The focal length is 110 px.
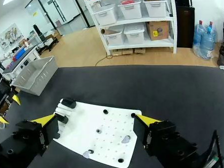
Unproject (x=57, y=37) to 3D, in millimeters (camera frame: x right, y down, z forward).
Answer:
(-2138, -1845, 3508)

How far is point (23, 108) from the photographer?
425mm

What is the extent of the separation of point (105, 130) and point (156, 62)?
1.404 m

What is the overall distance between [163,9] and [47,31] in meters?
4.809

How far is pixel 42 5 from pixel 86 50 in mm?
3297

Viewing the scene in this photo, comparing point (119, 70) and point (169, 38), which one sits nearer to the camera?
point (119, 70)

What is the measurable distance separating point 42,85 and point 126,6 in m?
1.249

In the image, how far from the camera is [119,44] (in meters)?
1.630

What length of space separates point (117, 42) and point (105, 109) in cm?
150.2

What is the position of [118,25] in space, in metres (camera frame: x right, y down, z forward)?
(0.137, -0.975, 1.591)

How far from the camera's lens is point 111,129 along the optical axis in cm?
26.1

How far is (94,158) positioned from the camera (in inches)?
8.54

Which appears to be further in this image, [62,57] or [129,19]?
[62,57]

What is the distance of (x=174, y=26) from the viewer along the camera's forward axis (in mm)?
1100

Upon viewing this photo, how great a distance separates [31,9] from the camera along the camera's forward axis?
9.117 feet

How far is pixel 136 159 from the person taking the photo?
198mm

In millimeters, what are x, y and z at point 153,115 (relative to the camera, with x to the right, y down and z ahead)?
(111, 83, 258)

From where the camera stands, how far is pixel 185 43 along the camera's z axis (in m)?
1.331

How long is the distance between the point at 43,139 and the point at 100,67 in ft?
1.313

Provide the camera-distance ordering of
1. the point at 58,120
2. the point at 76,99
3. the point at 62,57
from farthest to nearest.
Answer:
the point at 62,57 → the point at 76,99 → the point at 58,120

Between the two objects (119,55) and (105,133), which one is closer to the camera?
(105,133)

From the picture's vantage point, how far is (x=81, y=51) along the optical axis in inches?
89.14

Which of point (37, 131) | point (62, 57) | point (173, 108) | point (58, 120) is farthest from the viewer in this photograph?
point (62, 57)
